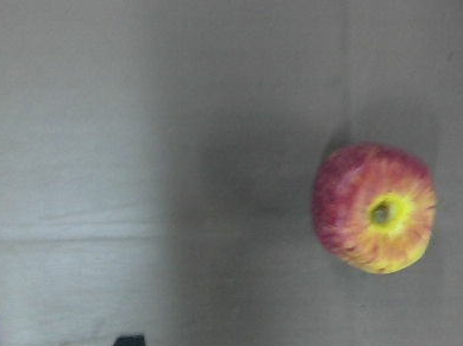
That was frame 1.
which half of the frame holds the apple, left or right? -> right
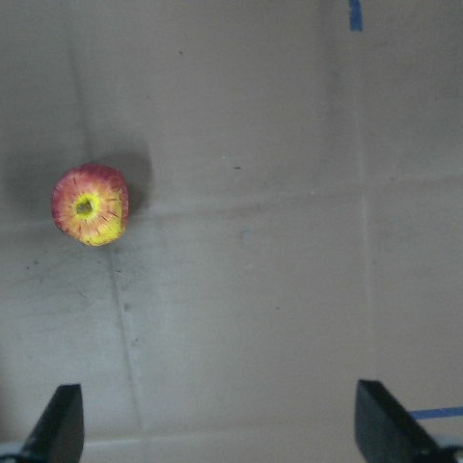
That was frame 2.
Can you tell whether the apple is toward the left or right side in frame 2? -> left
